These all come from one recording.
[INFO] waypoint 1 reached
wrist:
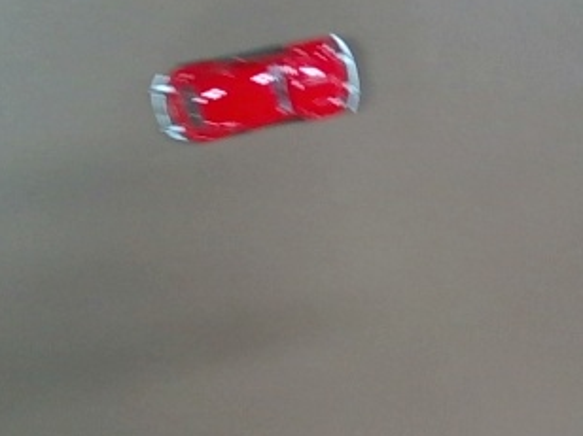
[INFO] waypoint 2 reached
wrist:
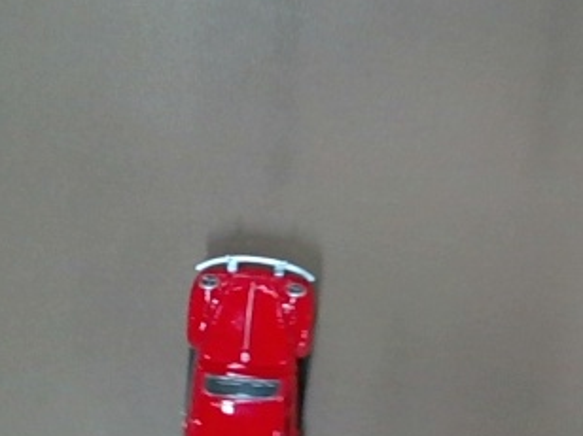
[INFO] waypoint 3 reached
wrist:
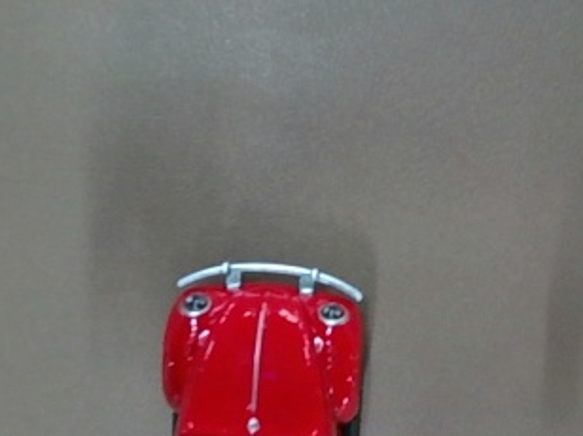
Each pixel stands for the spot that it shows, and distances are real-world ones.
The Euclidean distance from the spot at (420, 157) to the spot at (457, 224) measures 0.7 inches.
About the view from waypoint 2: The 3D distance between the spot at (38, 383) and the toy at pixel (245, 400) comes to 3.4 inches.
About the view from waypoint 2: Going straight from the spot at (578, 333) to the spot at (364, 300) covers 3.5 inches.
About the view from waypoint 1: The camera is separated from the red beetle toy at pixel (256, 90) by 17.0 inches.
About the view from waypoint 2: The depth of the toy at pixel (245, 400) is 10.0 inches.
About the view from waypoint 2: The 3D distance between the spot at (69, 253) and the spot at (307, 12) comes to 4.9 inches.
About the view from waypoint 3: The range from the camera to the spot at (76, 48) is 7.2 inches.
